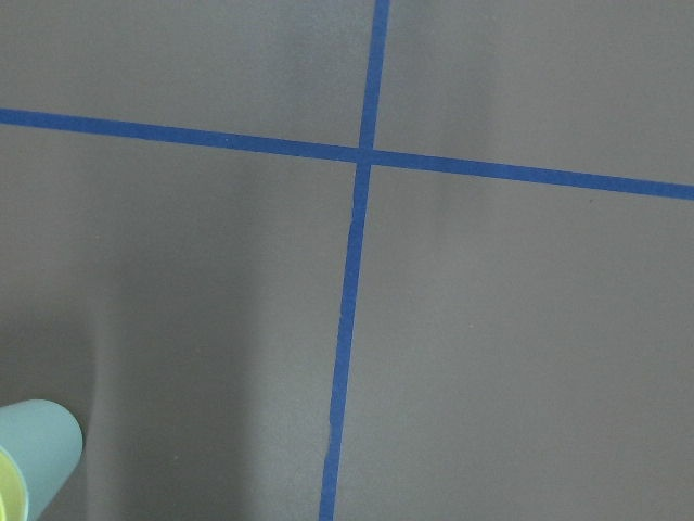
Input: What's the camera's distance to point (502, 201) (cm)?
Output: 34.7
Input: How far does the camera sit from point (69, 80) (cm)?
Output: 32.8
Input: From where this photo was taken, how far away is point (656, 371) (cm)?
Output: 35.7
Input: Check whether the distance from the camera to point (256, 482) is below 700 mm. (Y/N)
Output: Y.
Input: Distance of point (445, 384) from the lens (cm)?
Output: 34.8
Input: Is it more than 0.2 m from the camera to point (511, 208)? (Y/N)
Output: Y.
